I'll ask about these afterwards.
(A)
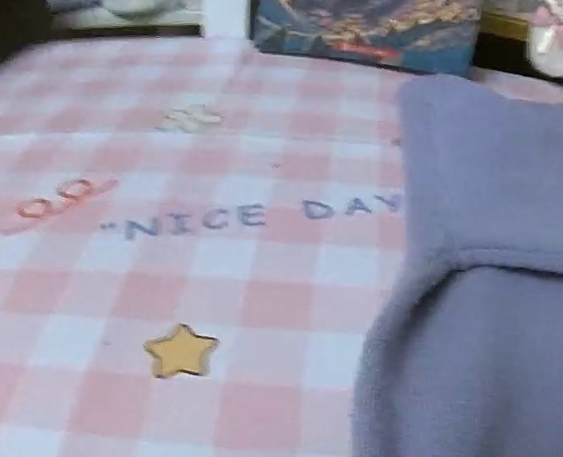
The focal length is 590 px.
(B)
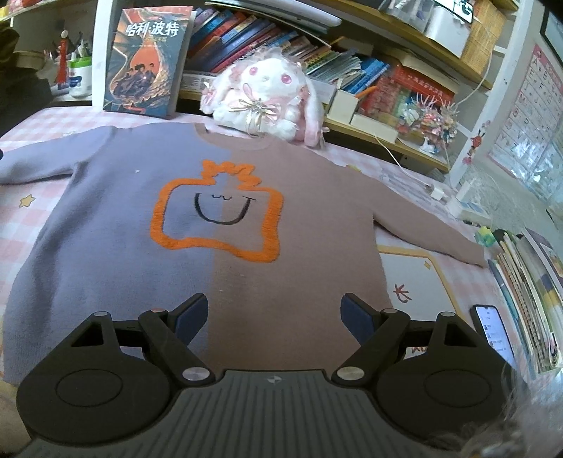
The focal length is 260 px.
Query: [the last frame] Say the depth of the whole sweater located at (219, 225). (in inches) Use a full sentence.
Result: From the look of it, the whole sweater located at (219, 225) is 10.3 inches from the camera.
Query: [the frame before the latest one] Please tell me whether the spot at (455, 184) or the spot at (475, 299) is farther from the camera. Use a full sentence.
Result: As for the spot at (455, 184) and the spot at (475, 299), the farther away is the spot at (455, 184).
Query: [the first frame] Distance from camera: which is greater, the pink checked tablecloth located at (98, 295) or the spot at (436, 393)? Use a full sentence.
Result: Ranking the pink checked tablecloth located at (98, 295) and the spot at (436, 393) by depth, the farther comes out as the pink checked tablecloth located at (98, 295).
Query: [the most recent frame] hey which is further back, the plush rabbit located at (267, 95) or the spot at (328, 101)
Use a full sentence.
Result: Comparing the plush rabbit located at (267, 95) with the spot at (328, 101), the object at greater depth is the spot at (328, 101).
